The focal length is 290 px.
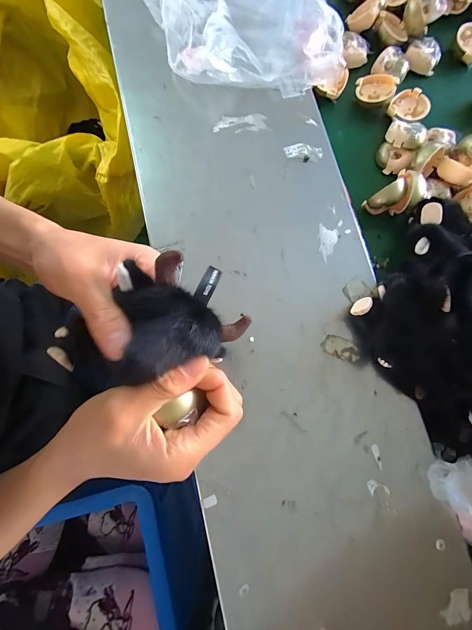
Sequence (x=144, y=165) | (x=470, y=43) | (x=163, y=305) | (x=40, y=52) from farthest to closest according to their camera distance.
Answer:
(x=40, y=52) → (x=470, y=43) → (x=144, y=165) → (x=163, y=305)

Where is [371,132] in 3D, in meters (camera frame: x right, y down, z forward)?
(0.193, -0.260, 0.408)

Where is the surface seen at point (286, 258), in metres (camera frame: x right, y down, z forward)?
(0.058, -0.065, 0.332)

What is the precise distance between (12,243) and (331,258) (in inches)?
12.10

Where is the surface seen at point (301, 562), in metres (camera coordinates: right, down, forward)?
(0.061, 0.231, 0.286)

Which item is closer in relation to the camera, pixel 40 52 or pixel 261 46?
pixel 261 46

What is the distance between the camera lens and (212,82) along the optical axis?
347 mm

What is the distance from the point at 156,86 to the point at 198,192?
0.510 ft

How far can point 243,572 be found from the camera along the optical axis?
28.4 cm

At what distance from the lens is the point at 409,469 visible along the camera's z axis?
0.301m

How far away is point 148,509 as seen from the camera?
460mm

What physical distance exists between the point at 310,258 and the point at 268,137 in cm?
16.7

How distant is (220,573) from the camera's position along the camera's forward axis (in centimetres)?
28.4

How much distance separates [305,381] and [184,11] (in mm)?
471

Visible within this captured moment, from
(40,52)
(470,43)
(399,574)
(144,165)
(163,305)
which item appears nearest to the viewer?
(163,305)

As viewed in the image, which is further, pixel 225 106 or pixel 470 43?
pixel 470 43

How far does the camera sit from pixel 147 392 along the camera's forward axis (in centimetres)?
18.1

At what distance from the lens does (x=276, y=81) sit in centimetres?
36.3

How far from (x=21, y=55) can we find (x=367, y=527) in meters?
1.176

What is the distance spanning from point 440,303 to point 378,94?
0.984 feet

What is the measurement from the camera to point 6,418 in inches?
13.52

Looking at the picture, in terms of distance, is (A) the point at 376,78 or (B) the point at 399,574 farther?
(A) the point at 376,78

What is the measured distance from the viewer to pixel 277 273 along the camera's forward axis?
1.080 feet
